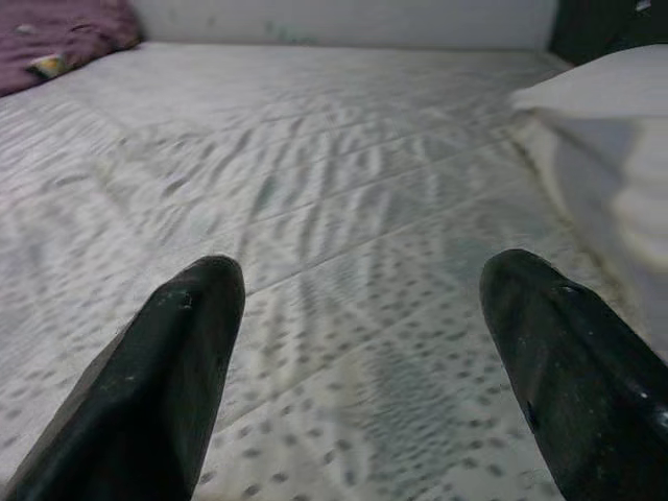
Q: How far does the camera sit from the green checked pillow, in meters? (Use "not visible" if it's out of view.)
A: not visible
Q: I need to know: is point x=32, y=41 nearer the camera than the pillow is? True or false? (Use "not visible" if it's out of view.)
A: False.
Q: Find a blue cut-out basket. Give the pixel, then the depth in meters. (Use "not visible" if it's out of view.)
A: not visible
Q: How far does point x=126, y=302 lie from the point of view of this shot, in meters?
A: 0.362 m.
